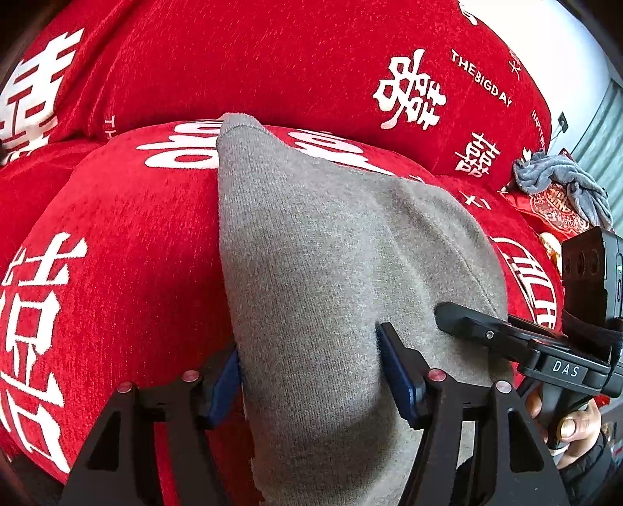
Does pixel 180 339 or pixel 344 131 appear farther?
pixel 344 131

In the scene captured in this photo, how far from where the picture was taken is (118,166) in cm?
20.4

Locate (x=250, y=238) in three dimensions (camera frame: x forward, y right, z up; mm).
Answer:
(106, -28, 12)

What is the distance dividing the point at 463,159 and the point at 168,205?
2.302 feet

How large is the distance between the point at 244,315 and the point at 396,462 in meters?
0.10

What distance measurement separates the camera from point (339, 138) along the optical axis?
1.426 ft

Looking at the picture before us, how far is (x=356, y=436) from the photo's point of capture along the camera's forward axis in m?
0.08

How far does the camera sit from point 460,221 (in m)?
0.18

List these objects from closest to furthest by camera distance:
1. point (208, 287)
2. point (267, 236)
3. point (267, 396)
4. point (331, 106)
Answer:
point (267, 396) → point (267, 236) → point (208, 287) → point (331, 106)

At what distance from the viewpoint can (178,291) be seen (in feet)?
0.45

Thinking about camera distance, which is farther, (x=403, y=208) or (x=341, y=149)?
(x=341, y=149)

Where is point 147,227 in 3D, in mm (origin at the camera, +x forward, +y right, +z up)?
(158, -133, 30)

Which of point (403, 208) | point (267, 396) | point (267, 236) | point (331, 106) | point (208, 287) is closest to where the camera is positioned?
point (267, 396)

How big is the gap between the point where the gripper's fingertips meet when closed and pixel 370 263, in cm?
4.8

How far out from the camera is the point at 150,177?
0.20m

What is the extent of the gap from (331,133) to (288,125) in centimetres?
9.1

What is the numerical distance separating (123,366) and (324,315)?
4.83 inches

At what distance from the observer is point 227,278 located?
0.11m

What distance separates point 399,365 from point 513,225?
69.0 cm

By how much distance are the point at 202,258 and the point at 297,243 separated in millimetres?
89

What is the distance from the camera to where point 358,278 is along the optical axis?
0.12 meters

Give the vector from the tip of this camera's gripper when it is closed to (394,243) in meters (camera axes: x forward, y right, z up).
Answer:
(0.028, 0.056, 0.050)

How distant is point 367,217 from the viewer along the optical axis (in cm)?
15.9

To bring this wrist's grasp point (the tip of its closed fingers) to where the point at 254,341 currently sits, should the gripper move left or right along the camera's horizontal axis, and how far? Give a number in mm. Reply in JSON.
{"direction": "left", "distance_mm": 23}

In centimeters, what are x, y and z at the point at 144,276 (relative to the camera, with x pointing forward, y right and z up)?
(13.5, -11.5, -0.8)

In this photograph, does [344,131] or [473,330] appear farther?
[344,131]

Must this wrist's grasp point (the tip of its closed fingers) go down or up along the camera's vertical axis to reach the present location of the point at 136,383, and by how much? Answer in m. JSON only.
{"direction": "down", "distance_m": 0.033}
